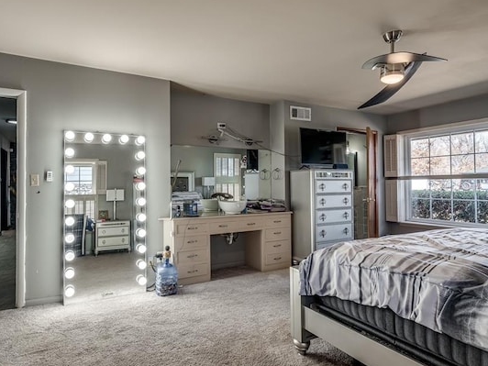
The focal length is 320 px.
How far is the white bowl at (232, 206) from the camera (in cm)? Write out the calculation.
Edges: (218, 203), (246, 203)
Actual size ≈ 37.7 cm
Size in pixels = 246 − 218 = 28 px
Depth = focal length × actual size ÷ size in pixels = 320 × 37.7 ÷ 28 = 430.9 cm
